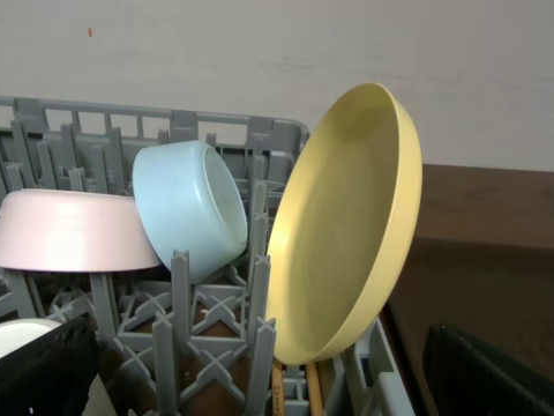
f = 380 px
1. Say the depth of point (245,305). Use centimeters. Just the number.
30.6
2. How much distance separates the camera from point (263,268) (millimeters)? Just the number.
239
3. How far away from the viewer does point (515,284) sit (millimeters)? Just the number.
395
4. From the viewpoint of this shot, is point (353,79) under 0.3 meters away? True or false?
False
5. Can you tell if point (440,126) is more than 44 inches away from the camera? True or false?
False
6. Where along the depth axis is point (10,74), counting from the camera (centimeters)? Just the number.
52.3
